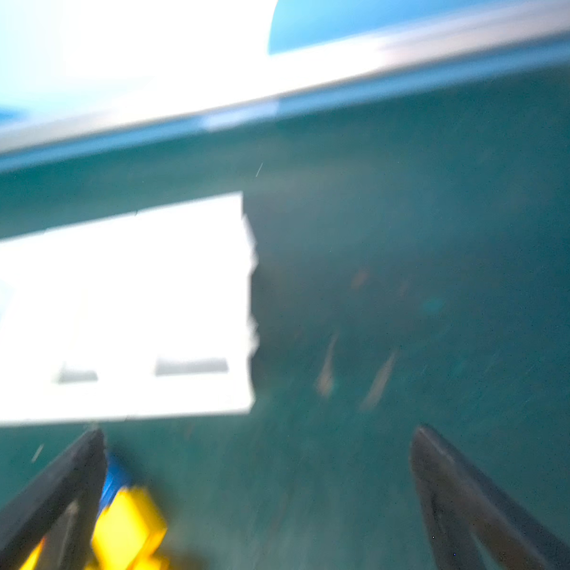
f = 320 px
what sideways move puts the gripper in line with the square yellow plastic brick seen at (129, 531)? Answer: About 9.1cm left.
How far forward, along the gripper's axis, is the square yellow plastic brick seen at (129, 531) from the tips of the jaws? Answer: Still 7.5cm.
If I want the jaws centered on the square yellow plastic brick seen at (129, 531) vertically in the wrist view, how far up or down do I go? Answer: About 19.6cm down.
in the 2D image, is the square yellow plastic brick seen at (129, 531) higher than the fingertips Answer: No.
